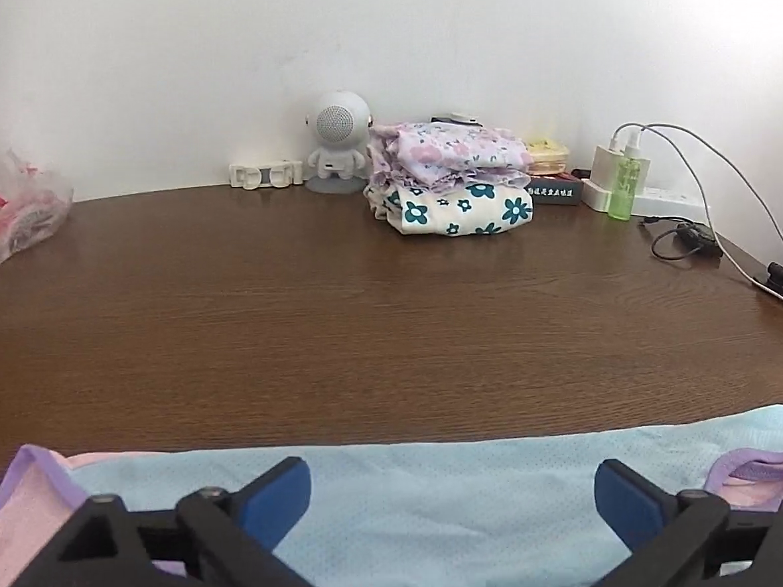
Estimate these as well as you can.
**Question:** Actual length of the garment @ [478, 208], please. [centimetres] Roughly is fine. Spell it out.
**Answer:** seventeen centimetres

